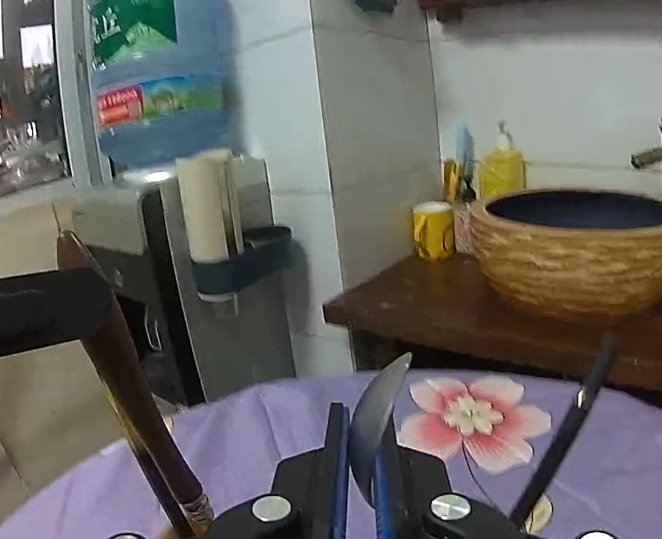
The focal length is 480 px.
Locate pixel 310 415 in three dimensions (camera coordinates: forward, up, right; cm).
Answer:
(49.2, -15.4, -2.3)

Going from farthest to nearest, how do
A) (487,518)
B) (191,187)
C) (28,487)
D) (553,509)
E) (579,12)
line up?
(28,487) → (579,12) → (191,187) → (553,509) → (487,518)

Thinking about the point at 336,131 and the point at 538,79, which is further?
the point at 538,79

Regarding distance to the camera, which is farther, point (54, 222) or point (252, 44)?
point (54, 222)

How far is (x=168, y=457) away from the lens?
5.34 inches

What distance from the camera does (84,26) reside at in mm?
896

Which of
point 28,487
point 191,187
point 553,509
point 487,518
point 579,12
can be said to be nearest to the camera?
point 487,518

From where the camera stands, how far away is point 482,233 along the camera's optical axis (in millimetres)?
678

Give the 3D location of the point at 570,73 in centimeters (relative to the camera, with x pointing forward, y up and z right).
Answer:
(84.2, 41.1, 48.5)

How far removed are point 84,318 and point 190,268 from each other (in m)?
0.70

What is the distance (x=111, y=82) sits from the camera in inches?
29.42

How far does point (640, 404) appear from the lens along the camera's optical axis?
1.343ft

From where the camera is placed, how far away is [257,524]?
0.07 meters

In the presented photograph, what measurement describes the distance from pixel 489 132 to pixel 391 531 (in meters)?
1.05

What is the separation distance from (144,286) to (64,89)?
51.9 centimetres

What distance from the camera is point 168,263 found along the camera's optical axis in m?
0.77

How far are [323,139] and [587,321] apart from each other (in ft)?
1.69

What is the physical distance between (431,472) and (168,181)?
734 mm

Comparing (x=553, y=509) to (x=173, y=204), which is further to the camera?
(x=173, y=204)

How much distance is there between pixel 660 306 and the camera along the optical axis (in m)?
0.62

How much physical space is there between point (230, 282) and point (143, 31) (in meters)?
0.46

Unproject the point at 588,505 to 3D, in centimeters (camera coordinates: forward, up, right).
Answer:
(31.2, -18.9, 20.6)

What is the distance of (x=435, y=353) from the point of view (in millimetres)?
746
